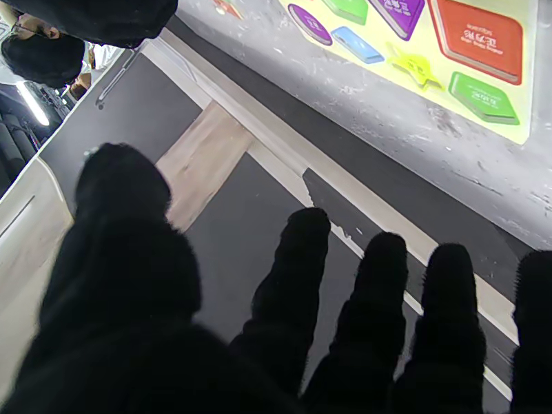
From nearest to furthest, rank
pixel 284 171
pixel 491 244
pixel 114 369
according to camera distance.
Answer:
pixel 114 369 < pixel 491 244 < pixel 284 171

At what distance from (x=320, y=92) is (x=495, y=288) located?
352mm

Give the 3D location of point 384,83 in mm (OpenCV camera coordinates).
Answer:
(88, -99, 290)

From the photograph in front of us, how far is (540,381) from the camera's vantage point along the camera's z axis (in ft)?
0.315

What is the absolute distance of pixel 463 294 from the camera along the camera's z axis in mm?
123

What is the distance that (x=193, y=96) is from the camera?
3.003 ft

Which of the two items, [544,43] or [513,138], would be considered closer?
[544,43]

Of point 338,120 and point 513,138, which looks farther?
point 338,120

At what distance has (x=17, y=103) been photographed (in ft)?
10.037

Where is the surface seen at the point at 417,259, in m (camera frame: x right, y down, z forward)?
(0.218, 0.080, 0.562)

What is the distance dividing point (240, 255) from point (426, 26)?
0.600 m

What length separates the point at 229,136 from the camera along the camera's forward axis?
824 mm

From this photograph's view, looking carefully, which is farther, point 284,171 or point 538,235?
point 284,171

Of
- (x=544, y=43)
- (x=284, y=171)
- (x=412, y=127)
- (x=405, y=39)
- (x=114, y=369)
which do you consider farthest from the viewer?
(x=284, y=171)

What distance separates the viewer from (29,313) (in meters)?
0.918

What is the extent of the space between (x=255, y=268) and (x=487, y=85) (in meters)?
0.572

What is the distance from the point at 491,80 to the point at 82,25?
31.7cm

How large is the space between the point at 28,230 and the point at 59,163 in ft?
0.640

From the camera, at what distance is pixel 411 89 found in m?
0.267

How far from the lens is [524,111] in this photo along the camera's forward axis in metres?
0.192

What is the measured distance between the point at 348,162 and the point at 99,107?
785 millimetres

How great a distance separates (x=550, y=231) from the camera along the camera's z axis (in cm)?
31.6

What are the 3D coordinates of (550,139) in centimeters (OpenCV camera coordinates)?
(15.6, -3.8, 19.8)
